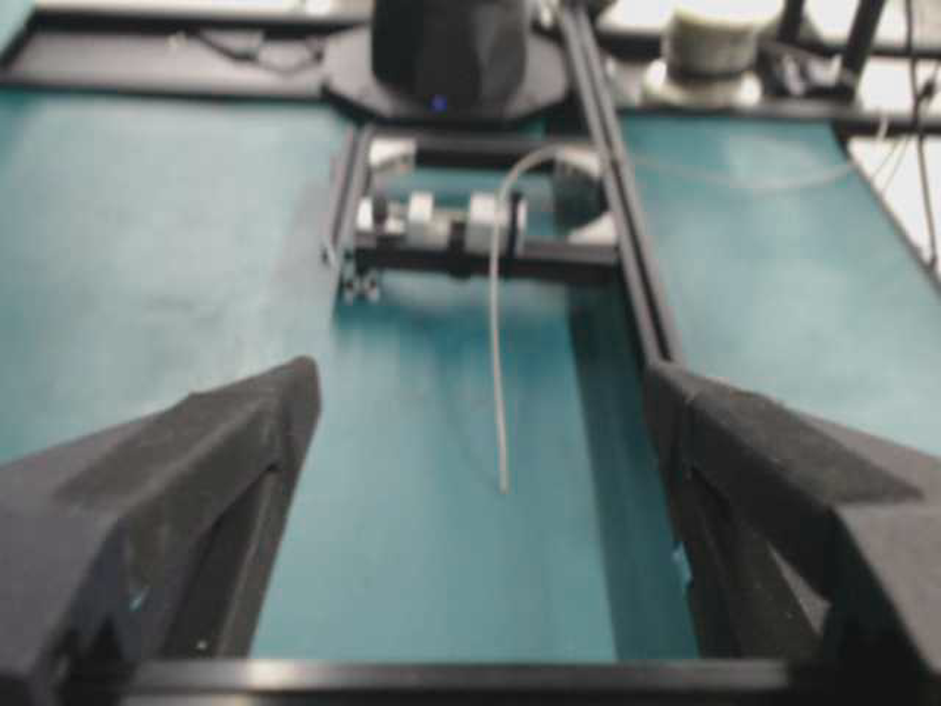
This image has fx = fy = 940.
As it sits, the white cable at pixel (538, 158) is 6 centimeters tall.
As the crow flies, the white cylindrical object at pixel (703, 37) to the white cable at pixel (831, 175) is 14 centimeters.
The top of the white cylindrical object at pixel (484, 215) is 7 centimeters above the table.
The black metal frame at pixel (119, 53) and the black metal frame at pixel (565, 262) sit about 47 centimeters from each other.
